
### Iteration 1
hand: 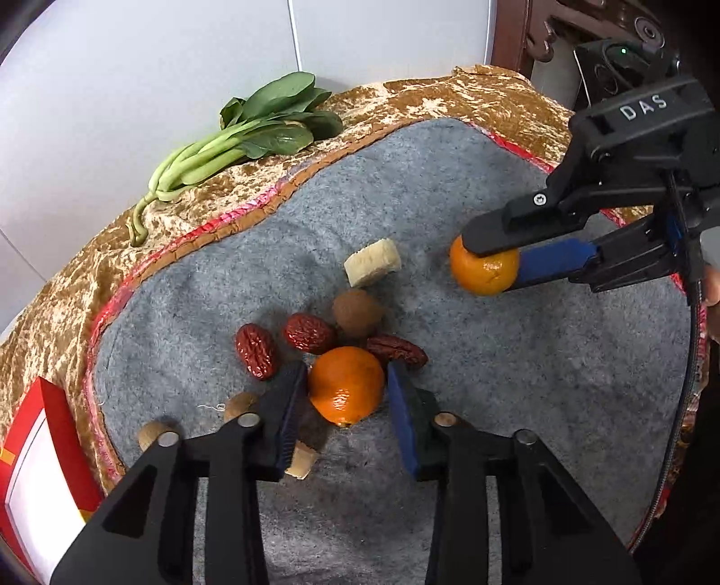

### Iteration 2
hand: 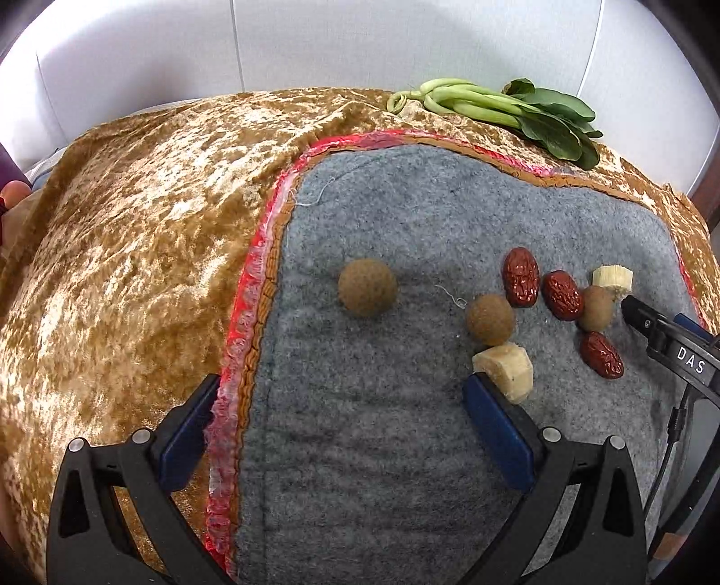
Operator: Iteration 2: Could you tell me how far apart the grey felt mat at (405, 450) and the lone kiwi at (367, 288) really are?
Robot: Estimated: 2.4 in.
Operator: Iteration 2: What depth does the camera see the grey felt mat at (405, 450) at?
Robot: It's about 3.3 in away.
